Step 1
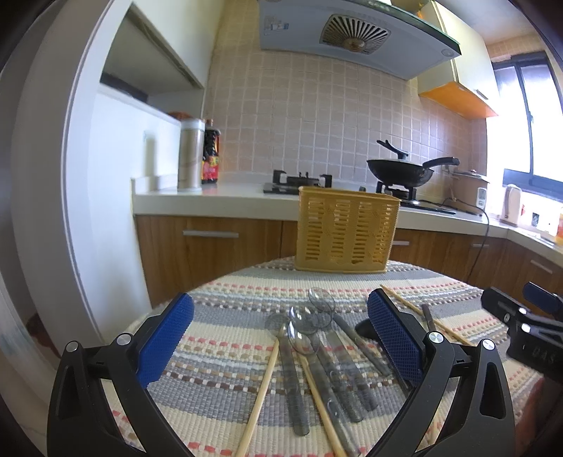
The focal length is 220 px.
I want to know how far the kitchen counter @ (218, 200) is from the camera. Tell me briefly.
478mm.
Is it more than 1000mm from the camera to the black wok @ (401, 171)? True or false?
false
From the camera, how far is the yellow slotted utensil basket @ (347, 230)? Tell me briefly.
Looks like 361mm.
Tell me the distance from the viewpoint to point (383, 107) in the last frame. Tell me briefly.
Roughly 967mm.
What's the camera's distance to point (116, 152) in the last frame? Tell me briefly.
Depth: 363mm.
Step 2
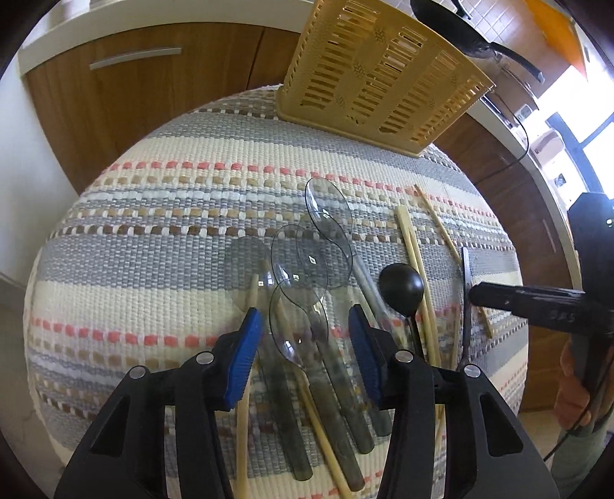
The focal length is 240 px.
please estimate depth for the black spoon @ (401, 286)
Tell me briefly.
Looks like 166mm.
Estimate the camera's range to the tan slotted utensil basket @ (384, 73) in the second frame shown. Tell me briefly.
Close to 147mm.
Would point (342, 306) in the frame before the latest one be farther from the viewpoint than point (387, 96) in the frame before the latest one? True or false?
false
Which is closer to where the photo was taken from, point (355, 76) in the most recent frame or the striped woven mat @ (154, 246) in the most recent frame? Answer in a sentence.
That's the striped woven mat @ (154, 246) in the most recent frame.
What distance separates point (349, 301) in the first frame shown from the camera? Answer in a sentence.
It's roughly 298mm from the lens.
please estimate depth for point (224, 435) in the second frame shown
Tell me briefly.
Around 101mm.
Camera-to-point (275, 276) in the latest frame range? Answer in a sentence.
It's 146mm away.
